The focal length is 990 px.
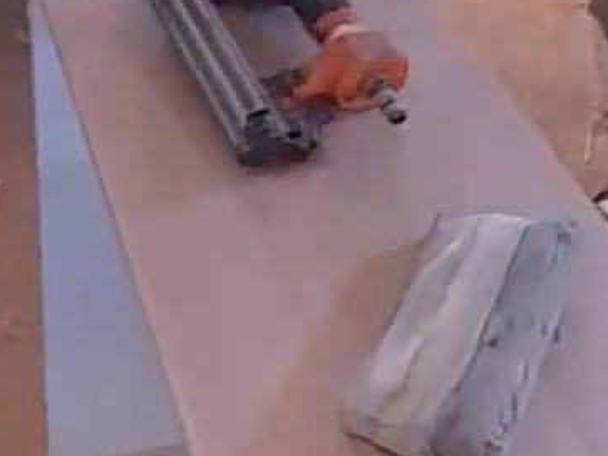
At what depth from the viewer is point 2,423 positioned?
54.17 inches

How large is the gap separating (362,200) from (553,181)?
0.377 ft

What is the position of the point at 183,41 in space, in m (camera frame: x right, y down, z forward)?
(-0.086, -0.130, 0.698)

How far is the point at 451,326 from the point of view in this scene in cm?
53.7

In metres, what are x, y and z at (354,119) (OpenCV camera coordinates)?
(0.032, -0.072, 0.685)

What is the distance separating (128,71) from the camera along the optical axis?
71.6 centimetres

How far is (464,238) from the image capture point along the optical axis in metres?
0.597

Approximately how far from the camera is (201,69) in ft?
2.227

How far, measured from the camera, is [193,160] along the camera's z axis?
65.8 cm

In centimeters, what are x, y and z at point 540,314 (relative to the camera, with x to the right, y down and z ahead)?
(12.4, 4.7, 54.8)

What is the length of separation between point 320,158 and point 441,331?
0.561 feet

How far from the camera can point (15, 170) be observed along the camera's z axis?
1.693 meters

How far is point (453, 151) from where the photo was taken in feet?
2.168

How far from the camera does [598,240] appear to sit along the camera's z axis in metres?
0.579
